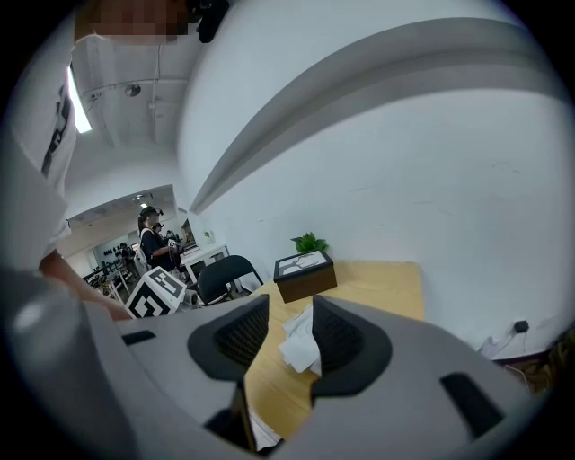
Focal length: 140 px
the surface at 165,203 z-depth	371.5cm
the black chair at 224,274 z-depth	96.6cm
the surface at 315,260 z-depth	49.1cm
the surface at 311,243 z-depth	69.9cm
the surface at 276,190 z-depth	79.7cm
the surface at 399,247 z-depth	44.3cm
